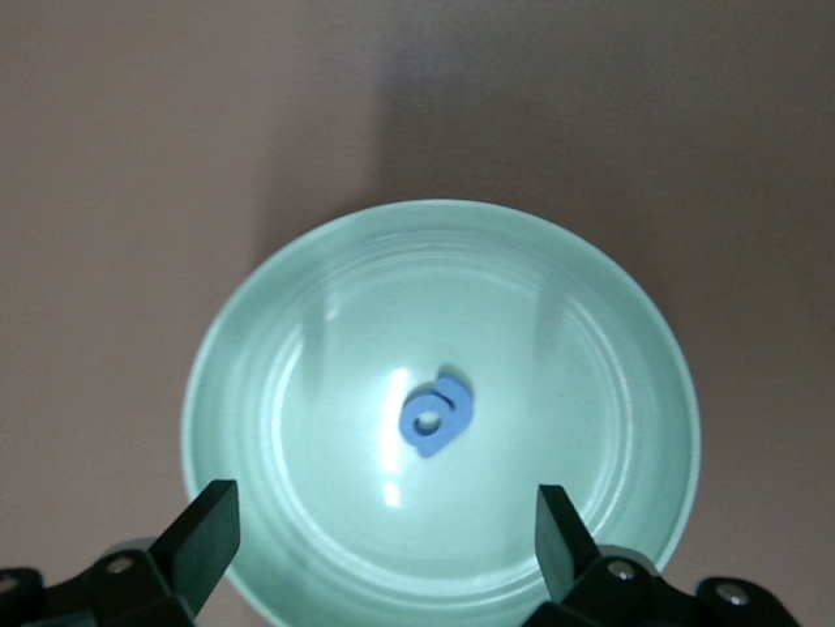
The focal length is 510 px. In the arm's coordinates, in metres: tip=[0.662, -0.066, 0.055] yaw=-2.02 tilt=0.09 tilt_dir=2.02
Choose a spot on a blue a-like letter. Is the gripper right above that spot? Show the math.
Blue a-like letter: pixel (436, 418)
Going straight down, the gripper lands at: (404, 443)
Gap right in the image: about 0.014 m
Gap up in the image: about 0.011 m
Image right, in the arm's axes = (cos(yaw), sin(yaw)) = (cos(-2.02), sin(-2.02)) = (-0.434, -0.901)
Image up, in the arm's axes = (-sin(yaw), cos(yaw)) = (0.901, -0.434)
Move = gap right * image right + gap up * image up = 0.014 * (-0.434, -0.901) + 0.011 * (0.901, -0.434) = (0.004, -0.017) m
Target = tip + move = (0.662, -0.066) + (0.004, -0.017) = (0.666, -0.083) m
Length of the move = sqrt(0.004^2 + (-0.017)^2) = 0.017 m
Lined up (within 0.02 m)? 0.017 < 0.02, so yes
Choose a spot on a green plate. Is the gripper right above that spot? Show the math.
Green plate: pixel (326, 328)
Going straight down, the gripper lands at: (404, 443)
Gap right in the image: about -0.030 m
Gap up in the image: about 0.051 m
Image right, in the arm's axes = (cos(yaw), sin(yaw)) = (cos(-2.02), sin(-2.02)) = (-0.434, -0.901)
Image up, in the arm's axes = (-sin(yaw), cos(yaw)) = (0.901, -0.434)
Move = gap right * image right + gap up * image up = -0.030 * (-0.434, -0.901) + 0.051 * (0.901, -0.434) = (0.059, 0.005) m
Target = tip + move = (0.662, -0.066) + (0.059, 0.005) = (0.721, -0.061) m
Length of the move = sqrt(0.059^2 + 0.005^2) = 0.059 m
Lined up (within 0.02 m)? 0.059 >= 0.02, so no
